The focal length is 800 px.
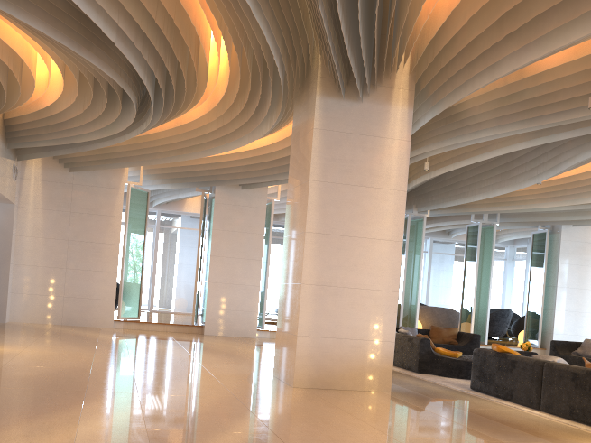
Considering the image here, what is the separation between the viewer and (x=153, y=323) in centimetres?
1884

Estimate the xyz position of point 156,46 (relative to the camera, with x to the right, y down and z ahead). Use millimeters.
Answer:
(-1509, -1892, 9000)

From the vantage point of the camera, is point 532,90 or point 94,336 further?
point 94,336

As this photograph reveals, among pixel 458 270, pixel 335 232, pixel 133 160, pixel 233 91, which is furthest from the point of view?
pixel 458 270

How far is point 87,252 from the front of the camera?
733 inches

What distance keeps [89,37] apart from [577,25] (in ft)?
16.5

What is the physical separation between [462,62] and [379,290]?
9.43 feet

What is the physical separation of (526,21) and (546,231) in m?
15.1

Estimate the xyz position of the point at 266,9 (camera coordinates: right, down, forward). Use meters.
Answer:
(-0.26, -1.89, 7.42)

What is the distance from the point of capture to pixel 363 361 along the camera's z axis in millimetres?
9682

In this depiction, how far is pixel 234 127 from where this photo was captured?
13106 mm

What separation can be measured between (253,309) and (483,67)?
11694 millimetres

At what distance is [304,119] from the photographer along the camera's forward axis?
10295 mm

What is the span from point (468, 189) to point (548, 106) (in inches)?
298

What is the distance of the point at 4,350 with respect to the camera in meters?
11.4

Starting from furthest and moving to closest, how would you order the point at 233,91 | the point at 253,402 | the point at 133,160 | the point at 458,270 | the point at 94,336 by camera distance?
the point at 458,270, the point at 133,160, the point at 94,336, the point at 233,91, the point at 253,402

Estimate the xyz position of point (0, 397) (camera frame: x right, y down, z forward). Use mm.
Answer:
(-2617, 1561, 7070)

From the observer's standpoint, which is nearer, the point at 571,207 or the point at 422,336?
the point at 422,336

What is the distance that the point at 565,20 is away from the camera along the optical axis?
22.6ft

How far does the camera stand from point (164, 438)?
573 centimetres

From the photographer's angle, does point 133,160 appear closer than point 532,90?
No

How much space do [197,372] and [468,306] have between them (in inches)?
480

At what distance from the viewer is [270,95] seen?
10.8m
